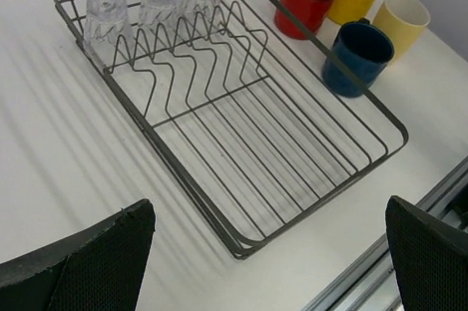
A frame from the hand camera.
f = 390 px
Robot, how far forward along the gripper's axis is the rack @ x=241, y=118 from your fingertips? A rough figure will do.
approximately 309 mm
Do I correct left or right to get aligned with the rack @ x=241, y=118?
left
